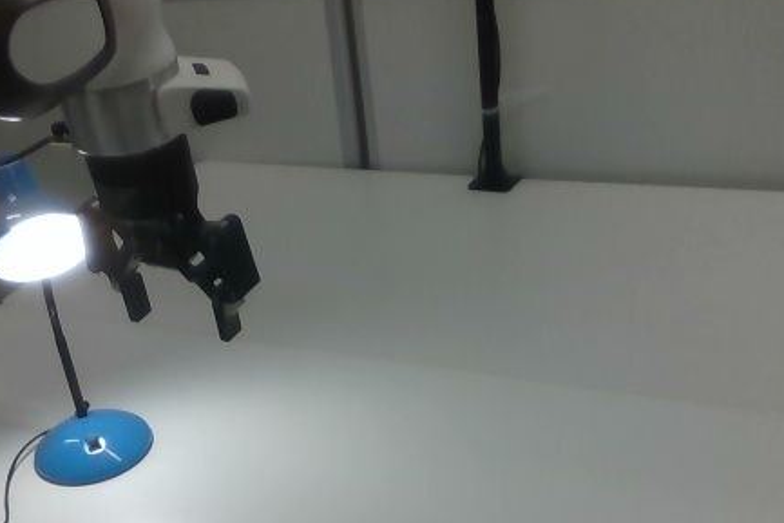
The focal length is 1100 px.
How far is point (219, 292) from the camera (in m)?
0.83
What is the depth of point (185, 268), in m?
0.83
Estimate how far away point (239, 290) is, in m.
0.82
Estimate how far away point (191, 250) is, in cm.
82.4
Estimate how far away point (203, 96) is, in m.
0.76
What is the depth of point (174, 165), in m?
0.79
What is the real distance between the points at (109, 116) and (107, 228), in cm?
13.9
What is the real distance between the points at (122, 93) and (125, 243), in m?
0.14
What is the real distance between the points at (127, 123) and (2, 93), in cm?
10.9
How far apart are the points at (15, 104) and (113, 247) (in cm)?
23.8
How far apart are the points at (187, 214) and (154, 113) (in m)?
0.08
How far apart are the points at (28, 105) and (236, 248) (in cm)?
19.8
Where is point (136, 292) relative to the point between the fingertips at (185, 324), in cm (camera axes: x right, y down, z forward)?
-4.1, -2.7, 0.6
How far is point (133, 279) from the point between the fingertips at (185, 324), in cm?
5.6
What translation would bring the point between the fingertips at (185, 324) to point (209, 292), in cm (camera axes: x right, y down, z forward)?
2.6, -2.0, -5.8
